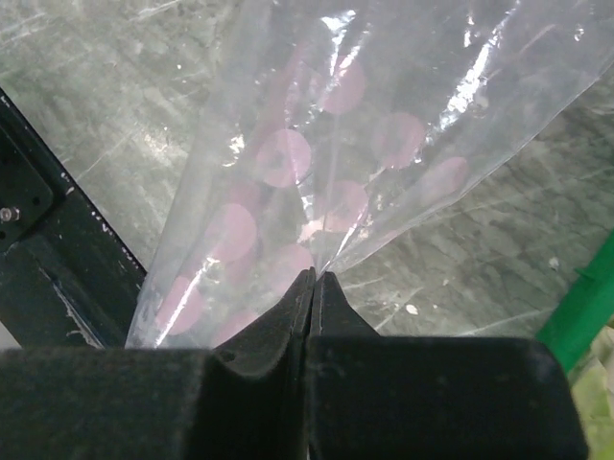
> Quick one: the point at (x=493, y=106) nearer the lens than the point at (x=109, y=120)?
Yes.
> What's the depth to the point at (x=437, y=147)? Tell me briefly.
About 25.9 centimeters from the camera.
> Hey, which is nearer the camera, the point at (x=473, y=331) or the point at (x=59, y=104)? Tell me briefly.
The point at (x=473, y=331), it seems.
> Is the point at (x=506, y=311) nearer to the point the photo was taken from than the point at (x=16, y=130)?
Yes.
